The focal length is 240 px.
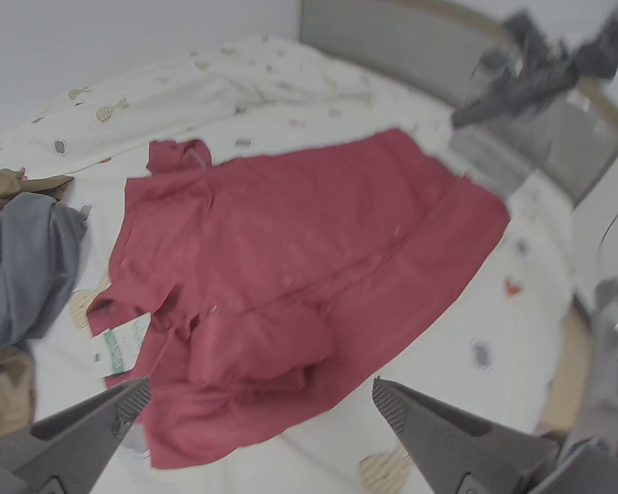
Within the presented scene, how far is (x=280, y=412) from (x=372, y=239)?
0.25m

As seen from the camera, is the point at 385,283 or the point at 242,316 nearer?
the point at 242,316

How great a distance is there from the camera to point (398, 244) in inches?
13.22

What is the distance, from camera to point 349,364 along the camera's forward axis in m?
0.23

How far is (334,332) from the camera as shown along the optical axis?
0.820ft

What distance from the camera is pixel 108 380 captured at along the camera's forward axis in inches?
6.71

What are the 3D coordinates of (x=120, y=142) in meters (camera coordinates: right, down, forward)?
(-0.405, -0.246, 0.401)

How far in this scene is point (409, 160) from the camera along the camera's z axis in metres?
0.49

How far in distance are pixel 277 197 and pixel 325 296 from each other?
0.572 ft

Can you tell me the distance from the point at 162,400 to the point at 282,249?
22.3 centimetres

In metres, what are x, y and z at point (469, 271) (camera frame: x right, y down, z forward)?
(0.244, 0.032, 0.334)

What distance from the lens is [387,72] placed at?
93.8 centimetres

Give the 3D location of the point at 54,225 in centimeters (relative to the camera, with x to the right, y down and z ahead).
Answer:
(-32.4, -3.6, 19.8)

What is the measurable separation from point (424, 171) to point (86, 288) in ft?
2.05

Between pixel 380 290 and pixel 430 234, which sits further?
pixel 430 234

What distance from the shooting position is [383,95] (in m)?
0.75

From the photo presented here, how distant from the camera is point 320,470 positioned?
171 millimetres

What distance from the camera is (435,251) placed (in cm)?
33.8

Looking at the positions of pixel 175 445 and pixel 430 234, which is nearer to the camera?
pixel 175 445

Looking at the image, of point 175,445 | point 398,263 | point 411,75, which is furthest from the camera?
point 411,75

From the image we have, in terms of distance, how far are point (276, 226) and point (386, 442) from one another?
294mm

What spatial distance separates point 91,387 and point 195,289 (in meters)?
0.17

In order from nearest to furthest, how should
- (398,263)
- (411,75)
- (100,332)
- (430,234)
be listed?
1. (100,332)
2. (398,263)
3. (430,234)
4. (411,75)
